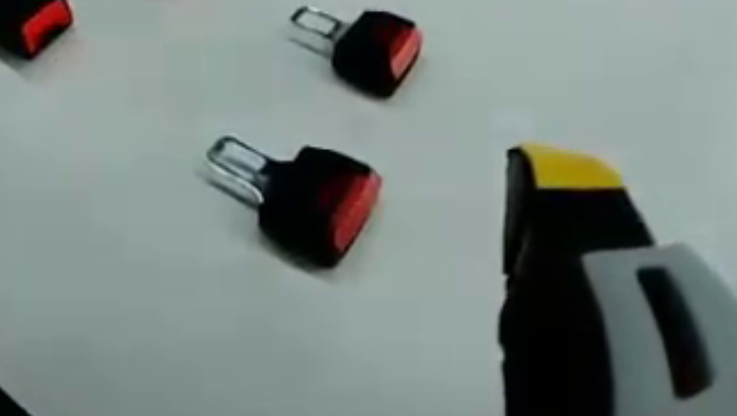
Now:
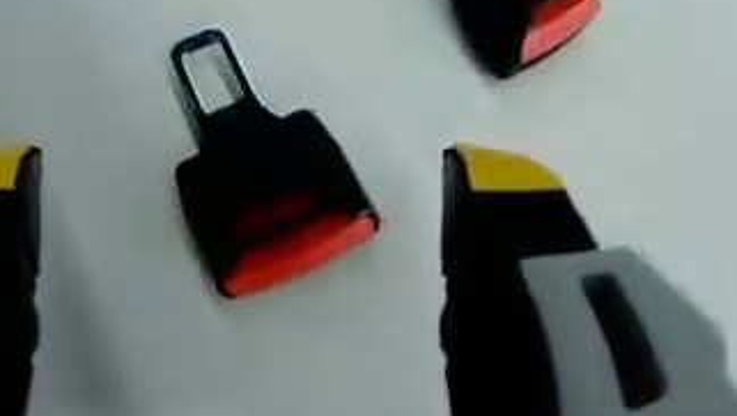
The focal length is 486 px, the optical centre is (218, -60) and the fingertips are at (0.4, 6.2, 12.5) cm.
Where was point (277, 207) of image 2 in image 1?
[329, 187]
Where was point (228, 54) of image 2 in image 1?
[241, 145]
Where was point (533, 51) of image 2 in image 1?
[397, 73]
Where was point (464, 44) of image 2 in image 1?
[355, 90]
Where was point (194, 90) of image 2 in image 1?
[235, 171]
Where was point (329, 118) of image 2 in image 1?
[320, 144]
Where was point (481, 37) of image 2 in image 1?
[364, 83]
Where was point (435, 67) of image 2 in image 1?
[346, 108]
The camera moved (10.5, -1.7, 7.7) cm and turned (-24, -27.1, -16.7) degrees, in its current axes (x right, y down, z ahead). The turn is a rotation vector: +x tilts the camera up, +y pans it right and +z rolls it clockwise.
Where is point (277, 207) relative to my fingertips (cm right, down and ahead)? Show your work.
Same point in image 1: (329, 187)
Lens distortion: large, but it has little effect on this depth
With the camera's turn undone = (329, 187) rotated by (24, 27.1, 16.7) degrees = (525, 46)
Disparity in x = 525 - 277 = 248 px
Pixels from centre = 525 - 218 = 307 px
Depth = (focal length * move right - pixels from centre * move ahead) / disparity = (486 * 10.5 - 307 * 7.7) / 248 = (5103 - 2363.9) / 248 = 2739.1 / 248 = 11.0 cm
Right of the camera ≈ 1.5 cm
Down from the camera ≈ 6.8 cm
From the fingertips = (right, down, depth) - fingertips = (1.5, 6.8, 11.0) - (0.4, 6.2, 12.5) = (1.1, 0.6, -1.5) cm
Is that point where the fingertips would close? yes
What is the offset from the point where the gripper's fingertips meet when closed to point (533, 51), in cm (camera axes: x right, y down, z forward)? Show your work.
Same point in image 1: (397, 73)
Lens distortion: too large to triangulate
Estimated depth ≈ 14.0 cm
Right of the camera ≈ 11.0 cm
Down from the camera ≈ 3.9 cm
From the fingertips = (right, down, depth) - fingertips = (11.0, 3.9, 14.0) - (0.4, 6.2, 12.5) = (10.6, -2.3, 1.5) cm
Is that point where the fingertips would close? no
